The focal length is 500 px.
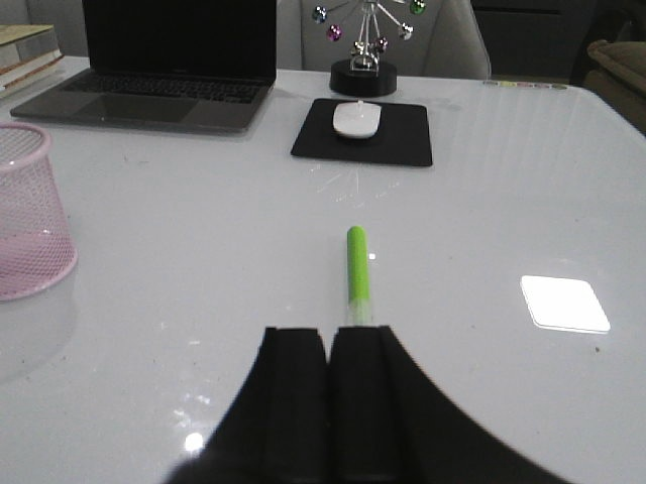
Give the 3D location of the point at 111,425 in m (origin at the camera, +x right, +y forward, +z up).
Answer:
(-0.115, 0.278, -0.108)

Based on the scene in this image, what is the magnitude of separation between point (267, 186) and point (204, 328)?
0.213 meters

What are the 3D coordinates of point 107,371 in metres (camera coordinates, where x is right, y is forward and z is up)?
(-0.131, 0.309, -0.087)

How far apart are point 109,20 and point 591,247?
2.447ft

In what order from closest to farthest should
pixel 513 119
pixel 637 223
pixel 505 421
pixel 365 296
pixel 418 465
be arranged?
1. pixel 418 465
2. pixel 505 421
3. pixel 365 296
4. pixel 637 223
5. pixel 513 119

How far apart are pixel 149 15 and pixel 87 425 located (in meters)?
0.677

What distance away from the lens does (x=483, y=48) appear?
91.4 centimetres

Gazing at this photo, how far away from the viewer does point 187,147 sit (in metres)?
0.595

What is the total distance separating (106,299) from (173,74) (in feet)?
1.757

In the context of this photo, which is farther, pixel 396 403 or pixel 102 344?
pixel 102 344

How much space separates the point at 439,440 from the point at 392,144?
22.27 inches

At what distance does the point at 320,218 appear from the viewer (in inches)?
18.56

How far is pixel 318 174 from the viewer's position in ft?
1.802

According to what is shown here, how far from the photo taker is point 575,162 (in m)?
0.599

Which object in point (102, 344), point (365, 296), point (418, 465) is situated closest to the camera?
point (418, 465)

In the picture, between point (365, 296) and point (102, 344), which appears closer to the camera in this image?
point (102, 344)

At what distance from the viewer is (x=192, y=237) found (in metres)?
0.436

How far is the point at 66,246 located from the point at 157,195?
130 mm

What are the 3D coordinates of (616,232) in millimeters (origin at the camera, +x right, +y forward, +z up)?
(276, 468, -2)

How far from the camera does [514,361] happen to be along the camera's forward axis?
1.074 ft

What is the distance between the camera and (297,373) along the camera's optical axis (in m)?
0.095

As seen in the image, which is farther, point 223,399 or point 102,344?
point 102,344

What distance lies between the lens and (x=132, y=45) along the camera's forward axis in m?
0.797
